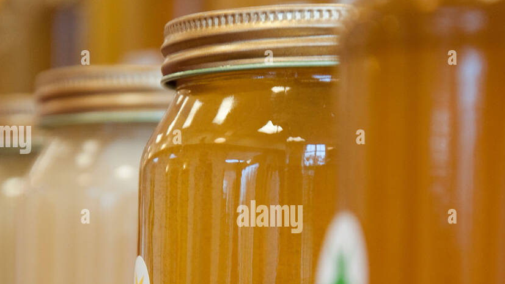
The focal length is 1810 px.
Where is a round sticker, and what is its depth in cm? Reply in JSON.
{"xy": [343, 276], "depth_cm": 35.9}
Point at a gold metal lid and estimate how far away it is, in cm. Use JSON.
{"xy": [252, 38], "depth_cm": 43.9}
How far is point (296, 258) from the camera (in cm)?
43.2
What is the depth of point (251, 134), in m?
0.436
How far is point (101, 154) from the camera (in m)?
0.552
